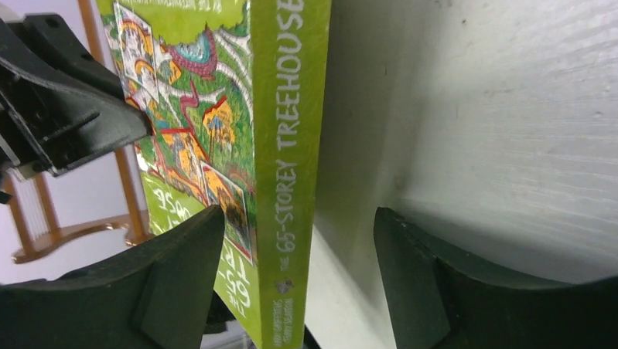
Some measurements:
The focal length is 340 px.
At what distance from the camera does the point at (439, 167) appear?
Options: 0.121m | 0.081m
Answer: 0.121m
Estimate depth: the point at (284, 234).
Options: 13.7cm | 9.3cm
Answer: 13.7cm
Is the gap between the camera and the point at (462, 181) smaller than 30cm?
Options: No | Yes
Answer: Yes
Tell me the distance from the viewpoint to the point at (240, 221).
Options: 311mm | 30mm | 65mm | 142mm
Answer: 142mm
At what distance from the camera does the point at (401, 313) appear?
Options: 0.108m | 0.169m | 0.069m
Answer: 0.108m
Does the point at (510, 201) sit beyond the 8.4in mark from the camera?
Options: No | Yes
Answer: No
